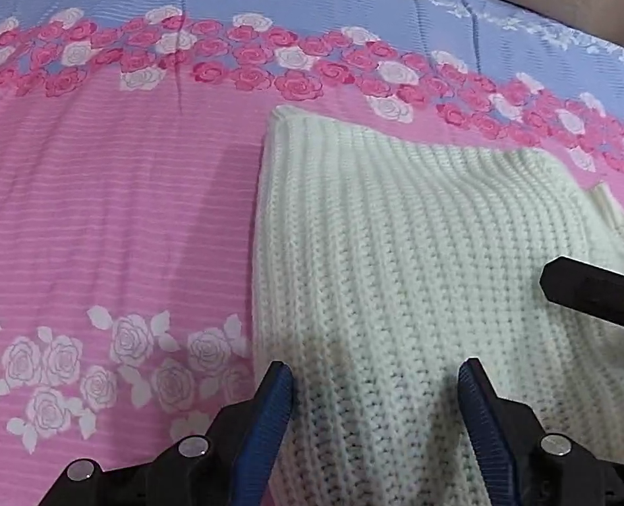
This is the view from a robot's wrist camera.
Work out which of the pink bedspread at pixel [46, 204] and the spot at [254, 89] is closer to the camera.
Answer:
The pink bedspread at pixel [46, 204]
Camera distance of the spot at [103, 376]? A rough figure will do.
Answer:
16 cm
Tell me how far into the scene the spot at [235, 79] sits, measured from the camera. A rough figure will do.
Answer:
27 cm
Which is closer: the spot at [127, 260], the spot at [238, 67]?
Answer:
The spot at [127, 260]
Find the depth of the spot at [50, 163]. A rough figure will do.
Answer:
21 cm
The spot at [50, 163] is how far from the pink bedspread at pixel [46, 204]? A rough figure will do.
Answer:
3 cm
Find the distance between the spot at [268, 383] and the camera. A rough figure will do.
Answer:
10 cm
